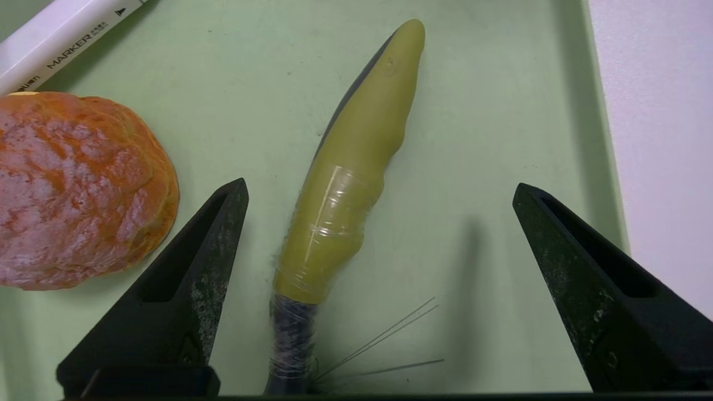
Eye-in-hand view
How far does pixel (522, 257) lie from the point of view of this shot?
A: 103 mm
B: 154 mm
B

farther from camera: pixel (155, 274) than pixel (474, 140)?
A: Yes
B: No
B

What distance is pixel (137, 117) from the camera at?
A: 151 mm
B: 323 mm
A

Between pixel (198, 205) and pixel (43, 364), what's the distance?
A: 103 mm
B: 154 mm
A

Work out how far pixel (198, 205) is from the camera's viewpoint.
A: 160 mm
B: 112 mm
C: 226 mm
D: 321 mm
A

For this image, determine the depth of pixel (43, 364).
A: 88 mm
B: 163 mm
B

